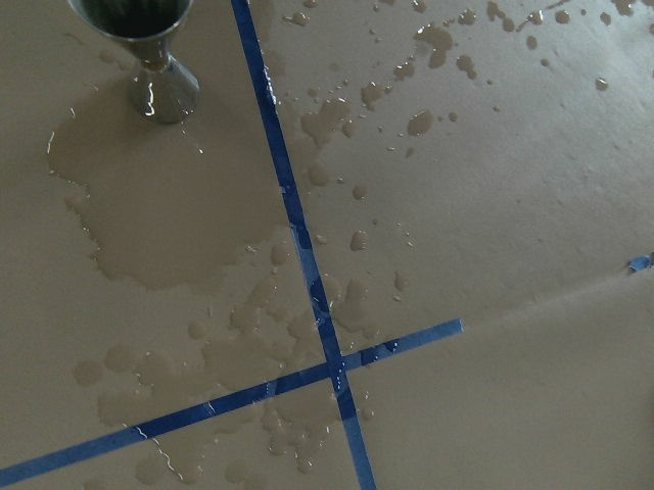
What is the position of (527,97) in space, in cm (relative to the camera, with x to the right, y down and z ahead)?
(14.6, -11.0, 34.7)

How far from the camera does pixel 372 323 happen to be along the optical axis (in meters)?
0.316

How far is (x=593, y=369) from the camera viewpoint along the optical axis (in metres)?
0.351

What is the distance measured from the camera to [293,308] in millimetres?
305

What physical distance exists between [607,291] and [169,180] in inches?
12.70

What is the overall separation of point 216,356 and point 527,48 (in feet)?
1.014

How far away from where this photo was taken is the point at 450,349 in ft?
1.074

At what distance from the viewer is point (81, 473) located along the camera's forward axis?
275 millimetres

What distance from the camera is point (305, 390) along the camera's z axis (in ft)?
0.998

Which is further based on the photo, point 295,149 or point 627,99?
point 627,99

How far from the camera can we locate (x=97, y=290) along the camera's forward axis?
0.281 m

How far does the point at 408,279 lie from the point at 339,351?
0.220 ft

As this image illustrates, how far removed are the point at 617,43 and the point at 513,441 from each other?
0.312 m

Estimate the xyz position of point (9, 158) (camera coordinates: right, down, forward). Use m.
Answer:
(-0.183, -0.051, 0.272)

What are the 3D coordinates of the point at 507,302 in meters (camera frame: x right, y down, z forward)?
(0.128, 0.039, 0.338)

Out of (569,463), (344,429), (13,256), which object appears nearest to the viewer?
(13,256)

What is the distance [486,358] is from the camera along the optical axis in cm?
33.3

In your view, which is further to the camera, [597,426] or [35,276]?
[597,426]

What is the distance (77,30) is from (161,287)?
0.530 feet

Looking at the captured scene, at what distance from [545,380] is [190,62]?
32.5cm

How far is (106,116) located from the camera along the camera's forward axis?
0.284 m

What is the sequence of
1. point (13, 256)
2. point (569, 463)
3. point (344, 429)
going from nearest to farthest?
1. point (13, 256)
2. point (344, 429)
3. point (569, 463)
